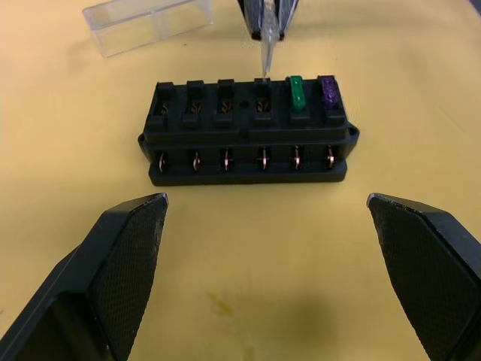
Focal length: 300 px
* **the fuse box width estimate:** 50 mm
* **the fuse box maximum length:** 102 mm
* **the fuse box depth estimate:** 128 mm
